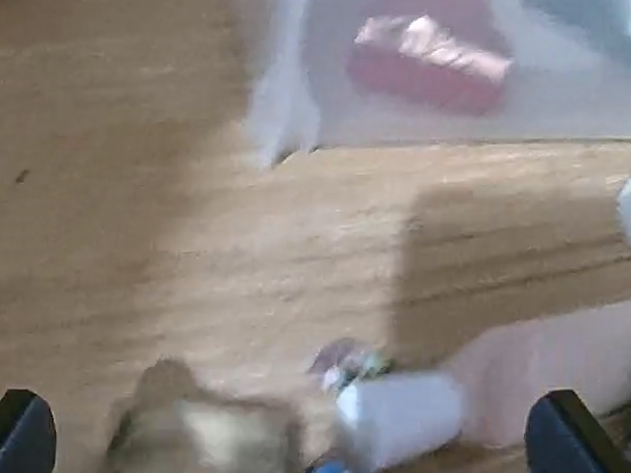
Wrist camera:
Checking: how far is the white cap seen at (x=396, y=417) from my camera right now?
5.3 inches.
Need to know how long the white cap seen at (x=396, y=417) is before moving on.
1.1 inches.
